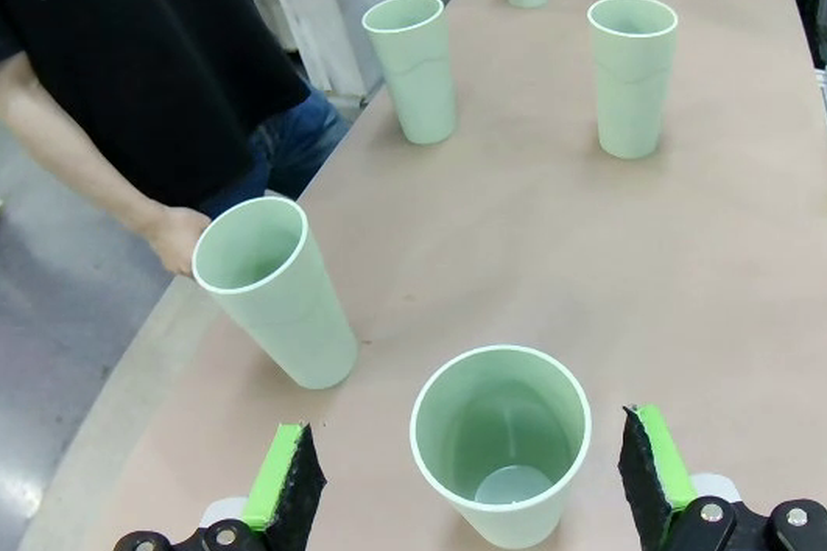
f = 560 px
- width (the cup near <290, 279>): 7.7 cm
